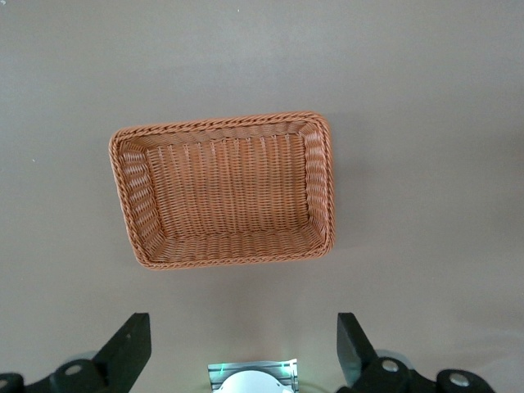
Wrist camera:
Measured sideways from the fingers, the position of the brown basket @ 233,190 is 0.045 metres left.
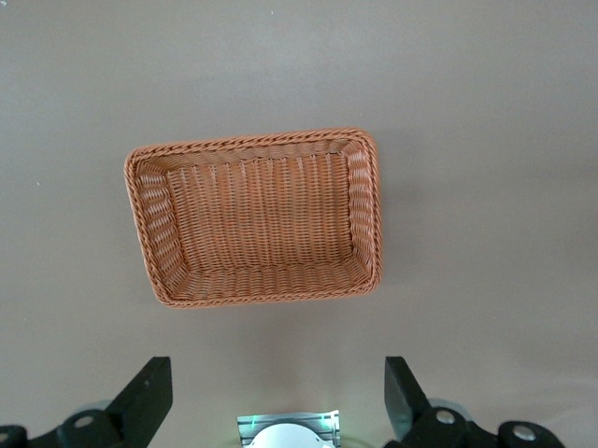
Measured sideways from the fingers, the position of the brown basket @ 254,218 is 0.064 metres left.
